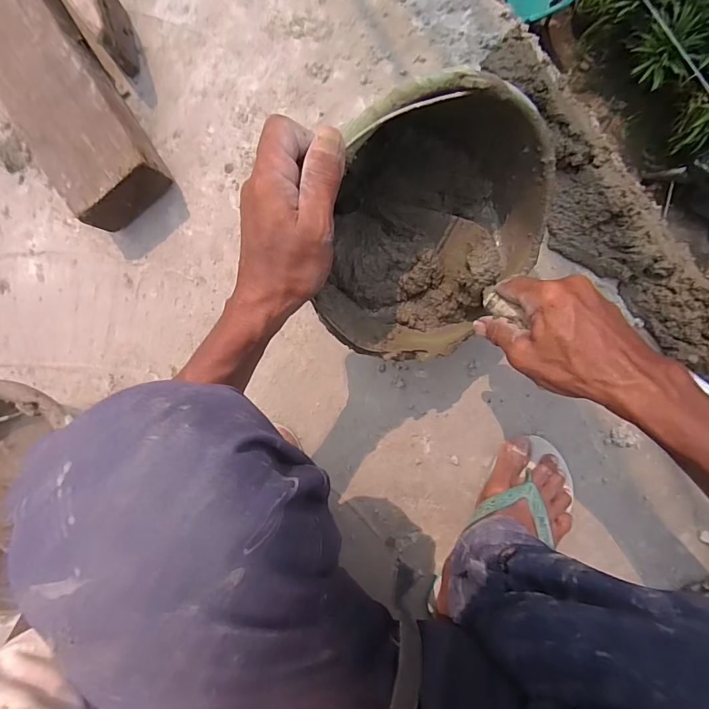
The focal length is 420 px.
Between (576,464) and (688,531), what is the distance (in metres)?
0.155

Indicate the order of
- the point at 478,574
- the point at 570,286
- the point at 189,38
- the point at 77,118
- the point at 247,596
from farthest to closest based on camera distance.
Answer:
the point at 189,38, the point at 77,118, the point at 478,574, the point at 570,286, the point at 247,596

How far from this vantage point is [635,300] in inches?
21.00

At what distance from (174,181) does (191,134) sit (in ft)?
0.225

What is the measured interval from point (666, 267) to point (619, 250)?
53 millimetres

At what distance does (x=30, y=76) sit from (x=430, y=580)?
798mm

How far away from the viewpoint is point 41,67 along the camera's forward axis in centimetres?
49.0

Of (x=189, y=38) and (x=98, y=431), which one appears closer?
(x=98, y=431)

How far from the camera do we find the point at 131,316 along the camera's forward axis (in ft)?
1.931

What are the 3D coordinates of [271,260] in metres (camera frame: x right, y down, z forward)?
(-0.057, -0.064, 0.284)

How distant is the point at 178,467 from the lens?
155mm

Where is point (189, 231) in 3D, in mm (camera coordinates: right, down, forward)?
(-229, -170, 575)

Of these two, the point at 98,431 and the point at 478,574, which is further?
the point at 478,574

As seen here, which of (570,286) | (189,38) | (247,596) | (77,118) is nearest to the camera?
(247,596)

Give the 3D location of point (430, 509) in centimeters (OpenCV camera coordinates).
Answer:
(9.9, 20.4, 56.4)

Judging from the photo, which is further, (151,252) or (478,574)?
(151,252)

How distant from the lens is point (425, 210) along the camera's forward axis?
17.55 inches

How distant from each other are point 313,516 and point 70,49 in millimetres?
617

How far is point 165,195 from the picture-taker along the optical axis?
574 millimetres

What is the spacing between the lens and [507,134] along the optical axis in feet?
1.391

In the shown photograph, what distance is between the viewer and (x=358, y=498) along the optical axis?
0.570 meters

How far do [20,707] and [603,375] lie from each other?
380 millimetres

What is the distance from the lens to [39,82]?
19.40 inches
